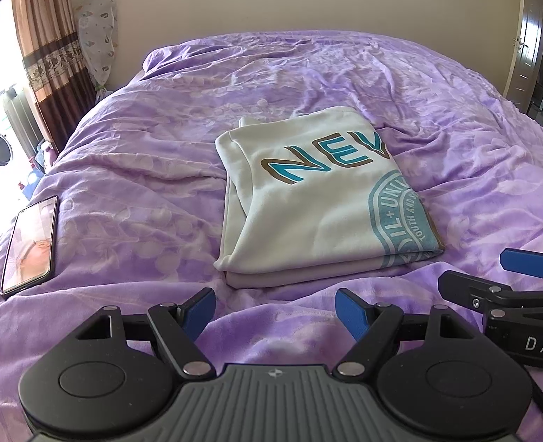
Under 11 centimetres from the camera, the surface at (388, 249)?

nope

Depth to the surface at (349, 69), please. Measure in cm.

63.1

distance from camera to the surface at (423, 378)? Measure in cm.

4.8

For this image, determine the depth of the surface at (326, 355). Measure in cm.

15.1

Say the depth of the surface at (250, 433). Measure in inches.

1.6

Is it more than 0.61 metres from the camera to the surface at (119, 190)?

nope

